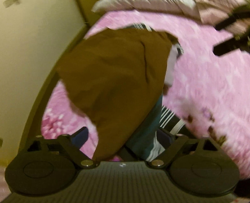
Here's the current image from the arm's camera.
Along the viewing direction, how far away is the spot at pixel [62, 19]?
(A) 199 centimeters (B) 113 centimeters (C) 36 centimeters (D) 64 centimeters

(B) 113 centimeters

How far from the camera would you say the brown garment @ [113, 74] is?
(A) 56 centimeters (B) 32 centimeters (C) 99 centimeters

(B) 32 centimeters

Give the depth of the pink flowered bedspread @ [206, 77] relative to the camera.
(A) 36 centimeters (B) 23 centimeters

(A) 36 centimeters

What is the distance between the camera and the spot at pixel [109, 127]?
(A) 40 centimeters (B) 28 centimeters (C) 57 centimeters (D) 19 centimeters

(B) 28 centimeters

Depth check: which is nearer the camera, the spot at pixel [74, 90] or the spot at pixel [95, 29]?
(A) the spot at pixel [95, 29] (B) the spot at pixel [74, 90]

(B) the spot at pixel [74, 90]

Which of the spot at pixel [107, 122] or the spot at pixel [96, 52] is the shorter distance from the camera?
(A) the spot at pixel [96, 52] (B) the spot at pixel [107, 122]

(B) the spot at pixel [107, 122]

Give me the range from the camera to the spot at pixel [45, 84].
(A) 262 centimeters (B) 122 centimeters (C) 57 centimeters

(B) 122 centimeters

